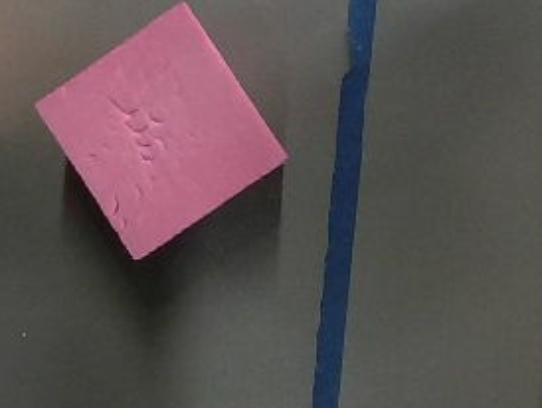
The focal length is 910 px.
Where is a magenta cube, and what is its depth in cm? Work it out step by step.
Location: (161, 131)
Endpoints: (109, 54), (213, 211)
Apparent span = sqrt((213 - 109)**2 + (211 - 54)**2) = 188 px
True span ~ 6.1 cm
Distance from the camera = focal length * true span / apparent span = 910 * 6.1 / 188 = 29.5 cm
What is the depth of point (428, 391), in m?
0.34
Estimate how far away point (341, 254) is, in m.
0.35
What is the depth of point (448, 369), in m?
0.34
